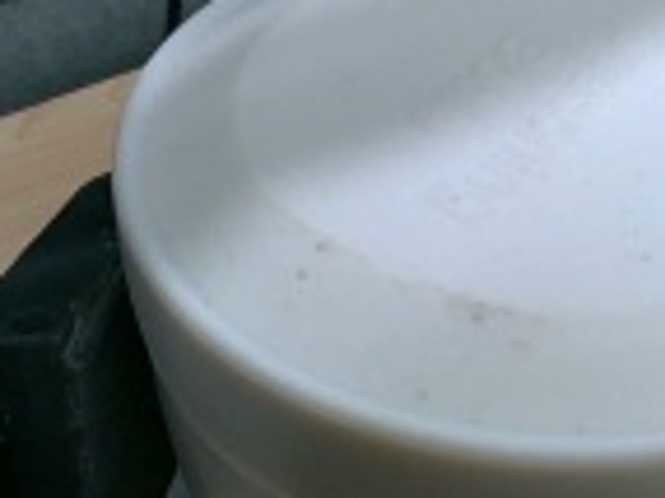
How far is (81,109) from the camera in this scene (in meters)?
0.432

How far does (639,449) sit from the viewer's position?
4.7 centimetres

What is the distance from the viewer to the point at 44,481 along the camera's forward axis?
7.6 centimetres

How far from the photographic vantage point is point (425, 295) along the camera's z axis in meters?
0.053

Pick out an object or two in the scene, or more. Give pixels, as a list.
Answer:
- jar (532, 342)

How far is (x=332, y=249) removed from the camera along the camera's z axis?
56mm

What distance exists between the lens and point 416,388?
49 mm

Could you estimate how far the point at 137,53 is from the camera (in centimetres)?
161.3
